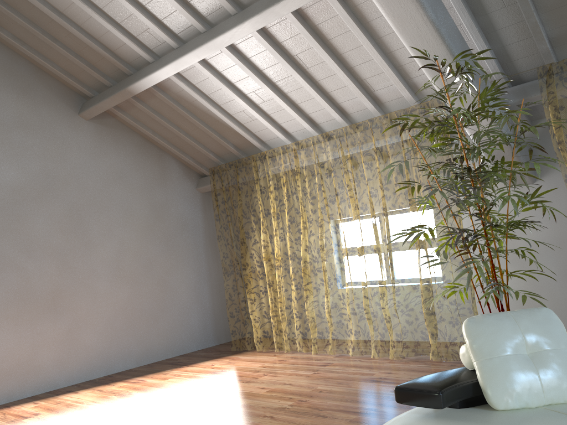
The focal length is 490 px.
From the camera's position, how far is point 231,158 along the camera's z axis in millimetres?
6951

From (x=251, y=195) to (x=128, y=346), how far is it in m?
11.2

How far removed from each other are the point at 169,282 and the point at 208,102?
2610 mm

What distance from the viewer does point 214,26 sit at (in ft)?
15.6

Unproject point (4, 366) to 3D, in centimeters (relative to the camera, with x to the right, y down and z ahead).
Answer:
(-292, 161, 514)

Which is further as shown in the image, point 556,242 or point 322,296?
point 322,296

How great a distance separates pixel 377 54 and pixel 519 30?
119 cm

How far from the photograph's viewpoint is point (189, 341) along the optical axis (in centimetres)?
697

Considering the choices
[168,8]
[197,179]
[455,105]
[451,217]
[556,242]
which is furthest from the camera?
[451,217]

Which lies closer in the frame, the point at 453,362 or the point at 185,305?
the point at 453,362

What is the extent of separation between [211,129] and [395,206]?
799 cm

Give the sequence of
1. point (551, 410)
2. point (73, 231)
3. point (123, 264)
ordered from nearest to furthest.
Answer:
point (551, 410) → point (73, 231) → point (123, 264)

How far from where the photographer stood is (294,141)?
6.23 metres

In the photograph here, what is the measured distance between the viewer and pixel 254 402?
413cm

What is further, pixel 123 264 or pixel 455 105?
pixel 123 264

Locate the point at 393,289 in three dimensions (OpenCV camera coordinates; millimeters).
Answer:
(4057, 2837, 18036)

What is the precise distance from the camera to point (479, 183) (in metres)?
3.37

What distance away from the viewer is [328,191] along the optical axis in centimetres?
1487

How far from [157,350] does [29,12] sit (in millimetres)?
4281

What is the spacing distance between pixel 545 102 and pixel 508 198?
8302 millimetres

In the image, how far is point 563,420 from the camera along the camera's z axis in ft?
6.56

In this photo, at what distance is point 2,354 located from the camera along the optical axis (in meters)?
5.14

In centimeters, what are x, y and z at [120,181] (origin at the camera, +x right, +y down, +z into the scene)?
(-215, -41, 651)
